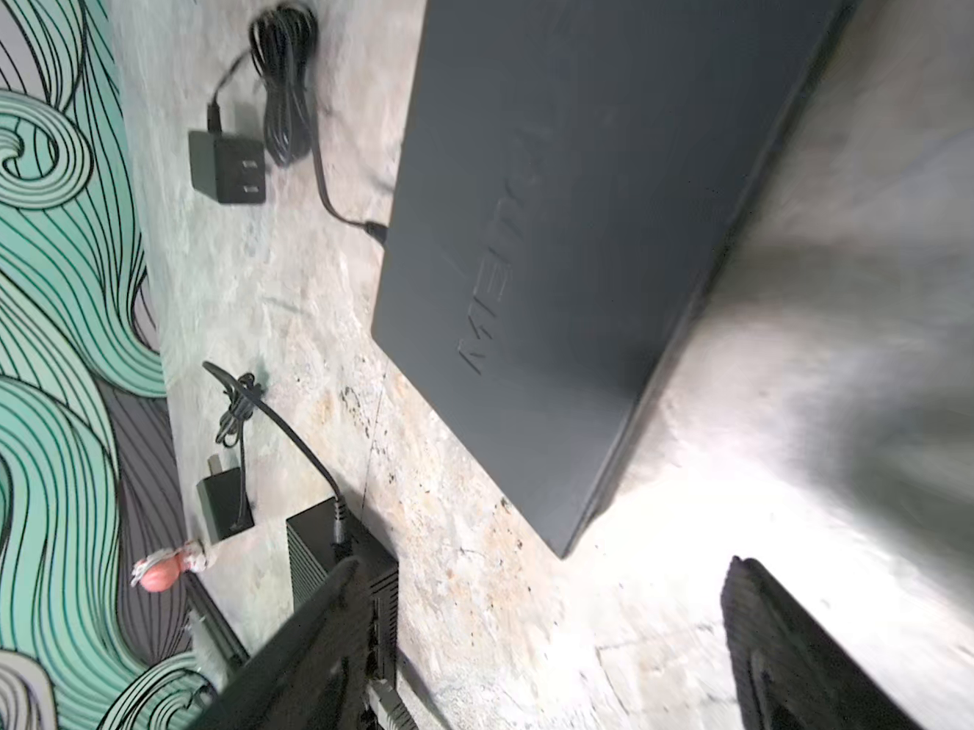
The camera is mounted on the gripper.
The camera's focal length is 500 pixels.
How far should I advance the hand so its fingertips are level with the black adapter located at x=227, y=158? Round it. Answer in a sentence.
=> The axial distance from the jaws to the black adapter located at x=227, y=158 is 9 inches.
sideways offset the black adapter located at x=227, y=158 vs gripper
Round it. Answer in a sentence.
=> Compared with the fingertips, the black adapter located at x=227, y=158 sits off to the side by 7 inches left.
